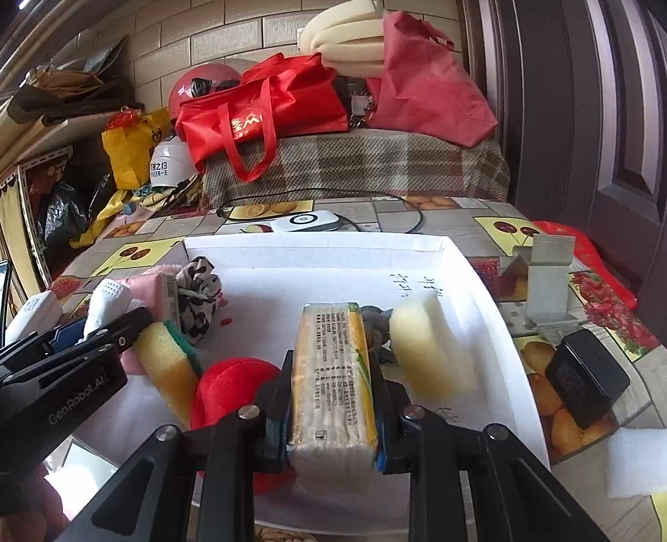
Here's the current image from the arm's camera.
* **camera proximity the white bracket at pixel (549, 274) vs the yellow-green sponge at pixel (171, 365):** the yellow-green sponge
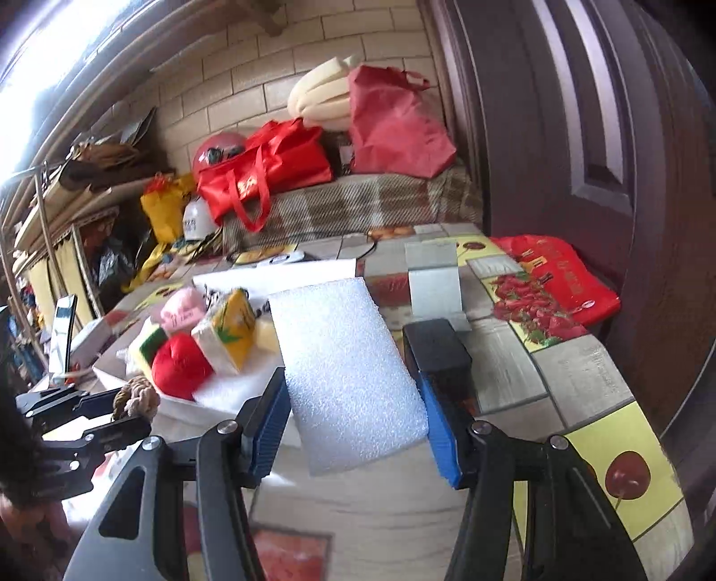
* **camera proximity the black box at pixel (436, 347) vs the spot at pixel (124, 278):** the black box at pixel (436, 347)
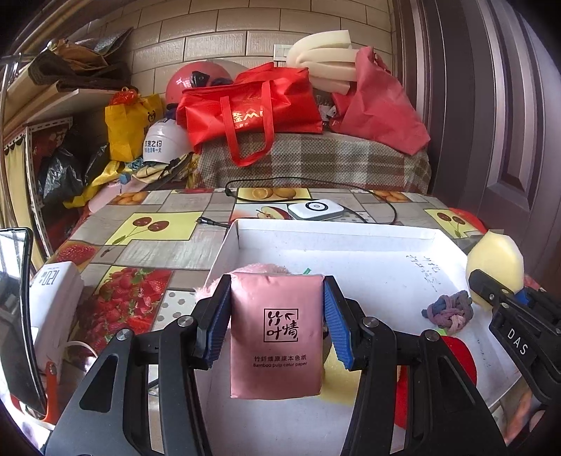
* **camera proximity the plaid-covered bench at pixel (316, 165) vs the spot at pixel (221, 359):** the spot at pixel (221, 359)
